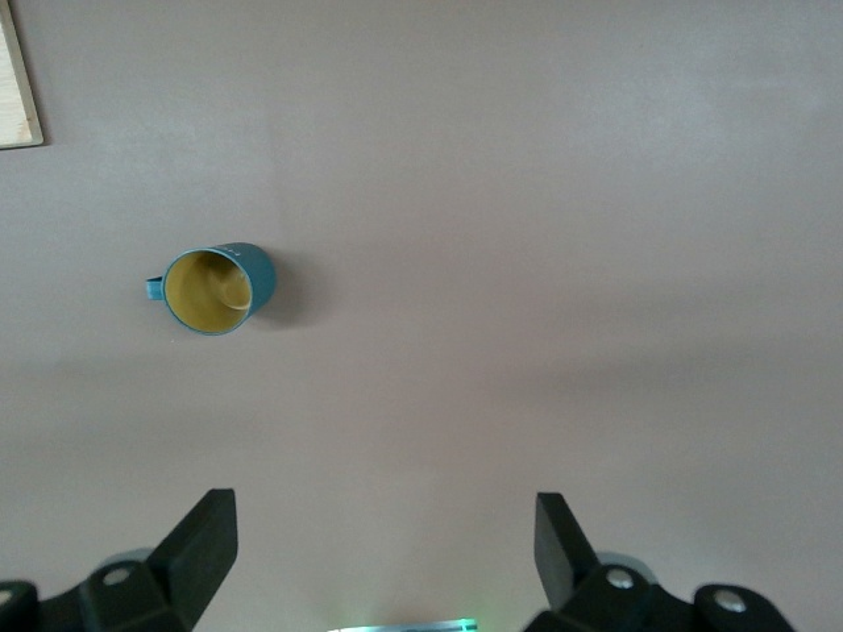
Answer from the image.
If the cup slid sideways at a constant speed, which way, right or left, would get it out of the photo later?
right

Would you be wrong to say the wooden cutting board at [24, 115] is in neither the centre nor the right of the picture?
no

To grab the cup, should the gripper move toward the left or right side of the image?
left

